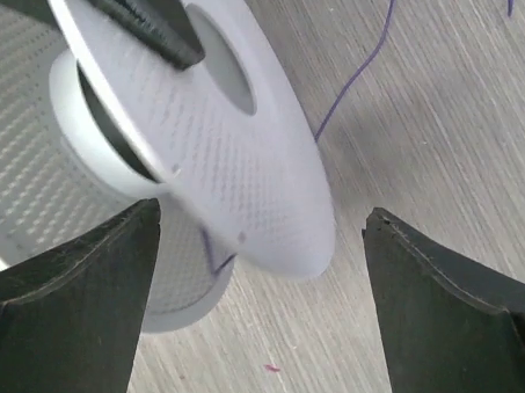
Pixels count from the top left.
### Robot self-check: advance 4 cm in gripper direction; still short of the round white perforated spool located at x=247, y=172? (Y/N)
N

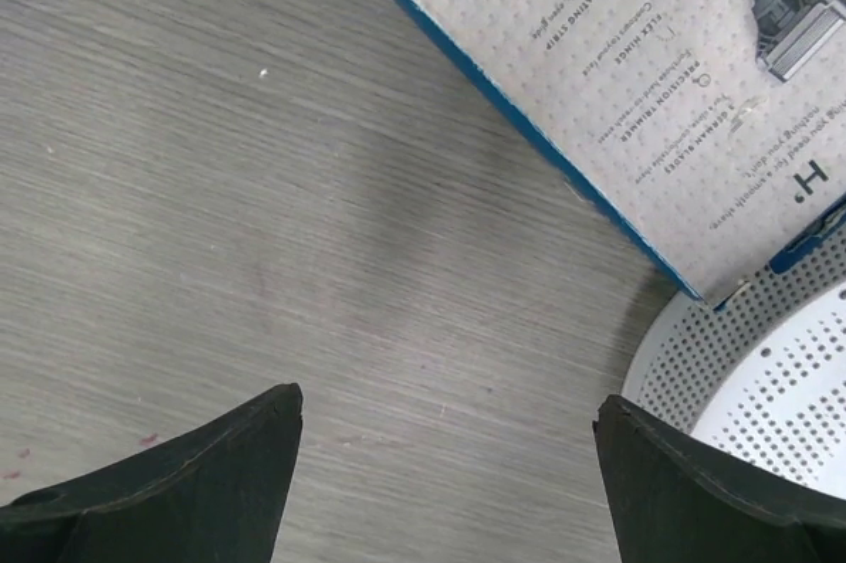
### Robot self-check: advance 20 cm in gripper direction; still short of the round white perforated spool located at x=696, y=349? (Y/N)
N

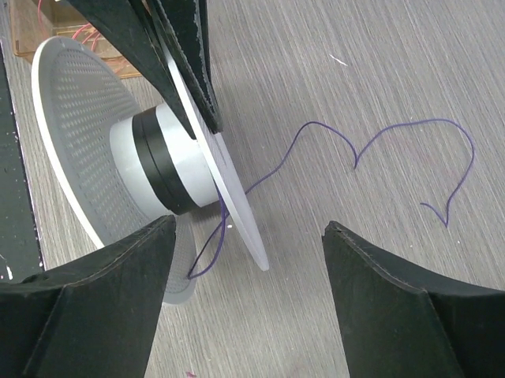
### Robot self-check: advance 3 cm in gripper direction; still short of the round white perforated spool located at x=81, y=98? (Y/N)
Y

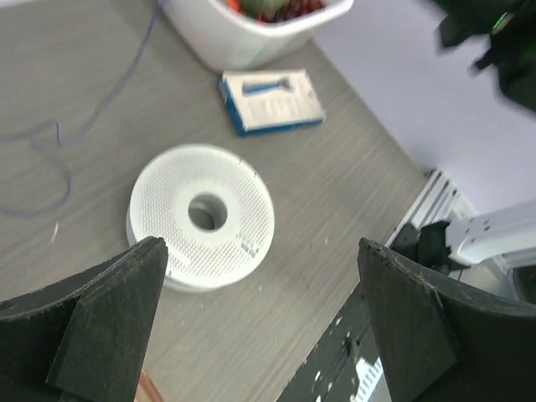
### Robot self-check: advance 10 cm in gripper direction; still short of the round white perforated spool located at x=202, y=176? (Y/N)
Y

